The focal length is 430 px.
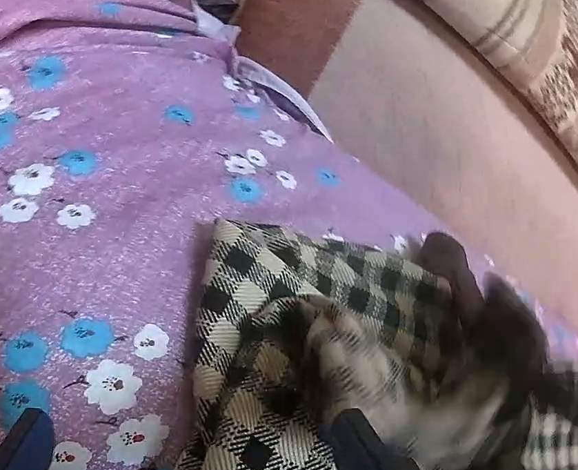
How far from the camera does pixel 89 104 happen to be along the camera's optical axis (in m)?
0.258

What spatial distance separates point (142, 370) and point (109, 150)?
0.144 meters

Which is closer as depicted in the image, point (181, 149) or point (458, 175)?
point (181, 149)

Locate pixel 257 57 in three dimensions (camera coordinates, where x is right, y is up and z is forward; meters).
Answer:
(-0.025, 0.187, 0.421)

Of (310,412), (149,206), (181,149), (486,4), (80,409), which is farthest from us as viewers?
(486,4)

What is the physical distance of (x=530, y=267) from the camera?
0.514 metres

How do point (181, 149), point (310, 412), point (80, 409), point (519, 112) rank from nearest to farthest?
point (80, 409) → point (310, 412) → point (181, 149) → point (519, 112)

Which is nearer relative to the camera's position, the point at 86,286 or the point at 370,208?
the point at 86,286

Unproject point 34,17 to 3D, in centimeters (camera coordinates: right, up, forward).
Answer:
(-16.2, 16.0, 22.9)

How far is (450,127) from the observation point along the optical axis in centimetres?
43.5

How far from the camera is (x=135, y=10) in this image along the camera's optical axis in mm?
305

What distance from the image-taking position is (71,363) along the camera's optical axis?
0.157 m

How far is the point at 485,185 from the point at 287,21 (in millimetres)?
281

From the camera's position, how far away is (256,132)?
0.357m

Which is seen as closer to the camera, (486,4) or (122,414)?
(122,414)

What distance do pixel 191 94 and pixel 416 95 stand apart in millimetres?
234

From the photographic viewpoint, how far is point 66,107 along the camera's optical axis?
0.802 feet

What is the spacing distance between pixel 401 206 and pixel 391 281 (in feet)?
0.547

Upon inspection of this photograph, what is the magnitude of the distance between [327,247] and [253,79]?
0.232 metres

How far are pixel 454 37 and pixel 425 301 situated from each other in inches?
11.43

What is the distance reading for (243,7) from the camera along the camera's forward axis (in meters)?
0.423

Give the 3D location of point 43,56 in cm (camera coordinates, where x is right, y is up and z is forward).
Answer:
(-15.8, 13.0, 23.8)

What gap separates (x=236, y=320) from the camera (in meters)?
0.195
